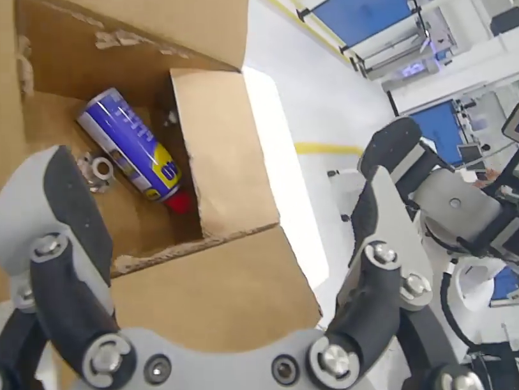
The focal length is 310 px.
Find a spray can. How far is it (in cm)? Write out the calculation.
Pixel: (108, 118)
Opposite edges: (91, 100), (189, 208)
Apparent size = √((189 − 91)² + (208 − 100)²) = 146 px
Physical size ≈ 19.8 cm
Depth = focal length × physical size ÷ apparent size = 310 × 19.8 ÷ 146 = 42.0 cm
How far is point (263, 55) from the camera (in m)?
2.62
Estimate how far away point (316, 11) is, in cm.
345.2
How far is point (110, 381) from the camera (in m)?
0.05
